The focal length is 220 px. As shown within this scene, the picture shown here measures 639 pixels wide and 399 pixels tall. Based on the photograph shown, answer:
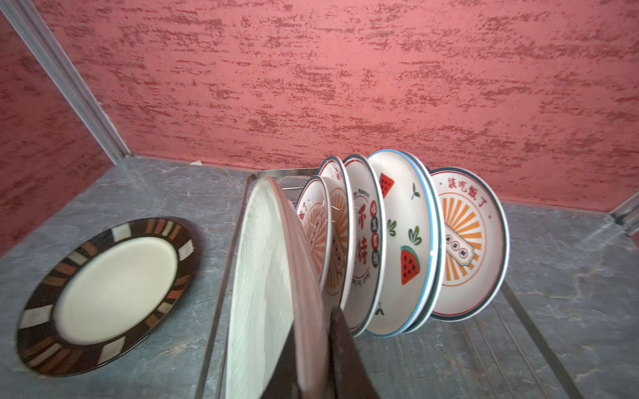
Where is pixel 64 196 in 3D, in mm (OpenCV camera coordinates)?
(-585, 6, 523)

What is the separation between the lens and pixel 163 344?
0.997 feet

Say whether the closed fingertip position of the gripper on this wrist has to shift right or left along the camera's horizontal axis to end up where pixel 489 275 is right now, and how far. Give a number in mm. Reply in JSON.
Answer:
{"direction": "right", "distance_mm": 178}

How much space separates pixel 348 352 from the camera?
64 mm

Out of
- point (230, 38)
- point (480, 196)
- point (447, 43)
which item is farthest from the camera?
point (230, 38)

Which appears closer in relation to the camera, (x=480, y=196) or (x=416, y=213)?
(x=416, y=213)

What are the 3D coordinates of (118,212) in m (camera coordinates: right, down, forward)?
(-0.409, 0.037, 0.465)

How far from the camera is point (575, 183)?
1.475ft

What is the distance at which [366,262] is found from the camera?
0.672ft

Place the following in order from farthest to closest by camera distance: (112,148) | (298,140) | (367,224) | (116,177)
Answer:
(112,148)
(116,177)
(298,140)
(367,224)

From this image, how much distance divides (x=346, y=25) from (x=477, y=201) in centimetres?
29.7

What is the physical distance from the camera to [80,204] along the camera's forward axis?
48.2 centimetres

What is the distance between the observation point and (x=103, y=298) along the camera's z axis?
0.333 m

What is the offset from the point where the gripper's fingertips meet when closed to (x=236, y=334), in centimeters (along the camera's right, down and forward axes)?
(-7.2, 7.3, 11.5)

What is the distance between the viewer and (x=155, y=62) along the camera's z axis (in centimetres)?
44.3

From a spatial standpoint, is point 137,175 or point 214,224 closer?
point 214,224

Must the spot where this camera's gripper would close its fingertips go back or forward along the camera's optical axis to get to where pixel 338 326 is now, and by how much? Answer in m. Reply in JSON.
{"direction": "back", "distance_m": 0.020}

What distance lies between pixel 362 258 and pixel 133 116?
63.7 cm

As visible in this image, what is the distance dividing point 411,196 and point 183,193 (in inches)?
18.93

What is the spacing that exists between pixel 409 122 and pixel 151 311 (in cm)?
50.8

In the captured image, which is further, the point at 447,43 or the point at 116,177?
the point at 116,177

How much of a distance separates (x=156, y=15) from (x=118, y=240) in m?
0.372

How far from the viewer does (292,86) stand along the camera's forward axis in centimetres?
42.0

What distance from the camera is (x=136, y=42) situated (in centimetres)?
42.5

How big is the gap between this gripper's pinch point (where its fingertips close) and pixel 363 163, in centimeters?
17.2

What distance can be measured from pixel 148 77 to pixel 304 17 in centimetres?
35.7

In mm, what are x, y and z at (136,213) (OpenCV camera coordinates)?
(-370, 39, 463)
